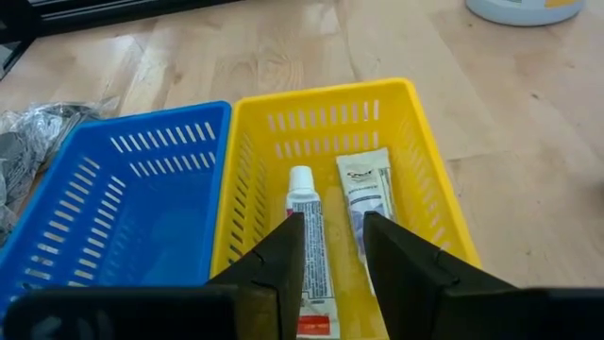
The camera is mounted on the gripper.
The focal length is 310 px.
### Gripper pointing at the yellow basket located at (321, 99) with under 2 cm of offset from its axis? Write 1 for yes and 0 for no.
0

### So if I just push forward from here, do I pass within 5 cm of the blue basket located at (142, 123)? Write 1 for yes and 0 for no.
0

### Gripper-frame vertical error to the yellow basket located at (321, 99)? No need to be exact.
Up by 3 cm.

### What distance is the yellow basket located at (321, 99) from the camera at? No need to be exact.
About 19 cm.

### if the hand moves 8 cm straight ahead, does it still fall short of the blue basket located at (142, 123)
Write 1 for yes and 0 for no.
1

